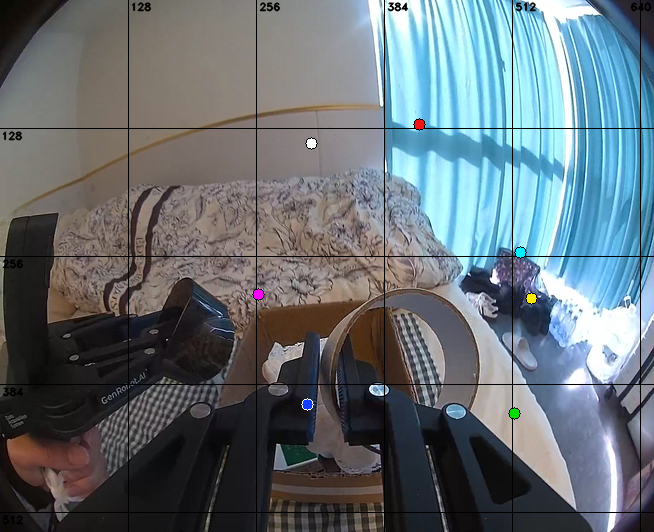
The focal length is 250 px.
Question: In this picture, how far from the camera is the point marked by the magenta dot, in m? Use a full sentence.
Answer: Seen from the camera, the point marked by the magenta dot lies at a depth of 0.591 meters.

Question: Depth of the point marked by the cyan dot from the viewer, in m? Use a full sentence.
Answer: The camera sees the point marked by the cyan dot at a depth of 1.575 meters.

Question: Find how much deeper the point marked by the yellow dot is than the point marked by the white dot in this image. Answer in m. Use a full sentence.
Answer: Along the optical axis, the point marked by the yellow dot is offset behind the point marked by the white dot by 0.196 meters.

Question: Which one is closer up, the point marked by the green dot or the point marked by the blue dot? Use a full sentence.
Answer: For the point marked by the green dot versus the point marked by the blue dot, closer to the camera is the point marked by the blue dot.

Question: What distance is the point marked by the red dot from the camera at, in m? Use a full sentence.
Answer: The distance from the camera to the point marked by the red dot is 1.148 meters.

